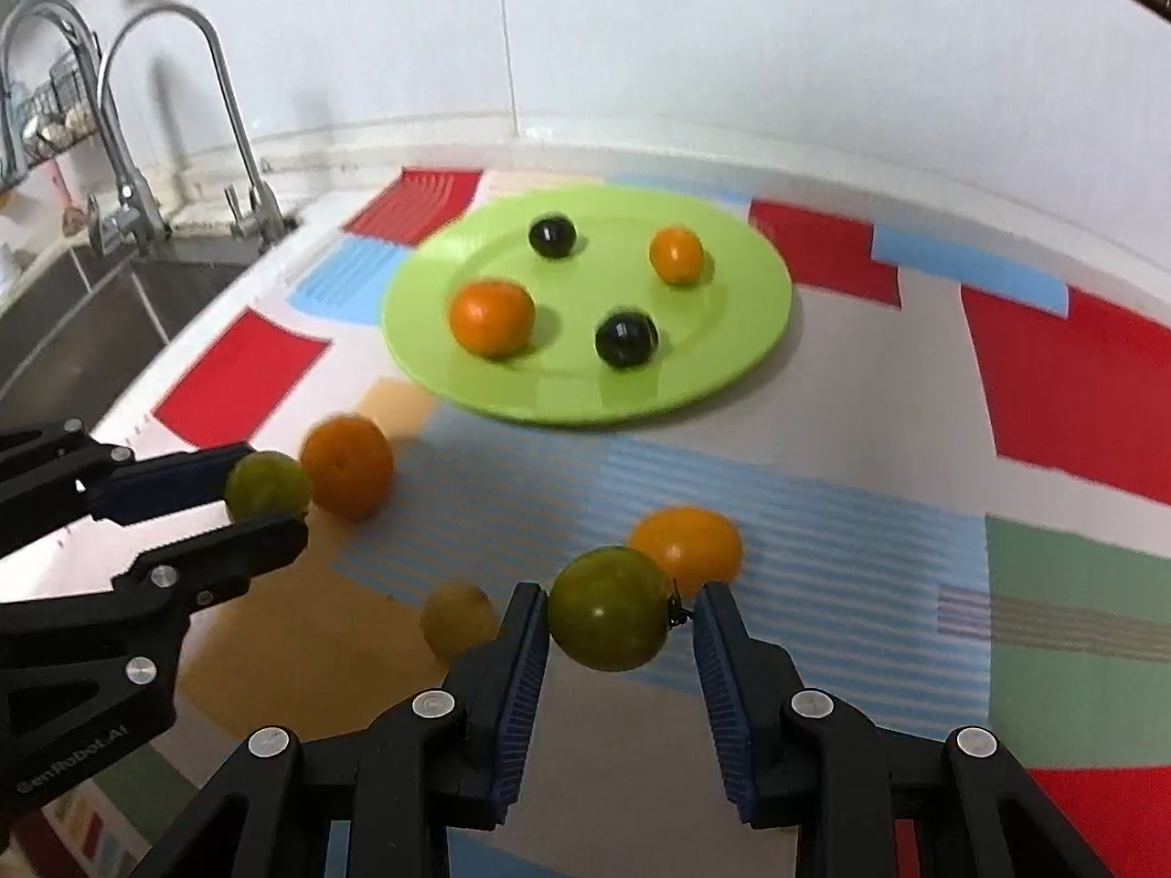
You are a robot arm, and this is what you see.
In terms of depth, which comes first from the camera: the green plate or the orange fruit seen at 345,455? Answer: Comparing the green plate and the orange fruit seen at 345,455, the smaller distance from the camera belongs to the orange fruit.
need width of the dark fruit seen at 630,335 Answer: The physical width of the dark fruit seen at 630,335 comes out to 0.028 m.
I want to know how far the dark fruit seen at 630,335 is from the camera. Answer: The depth at the dark fruit seen at 630,335 is 0.240 m.
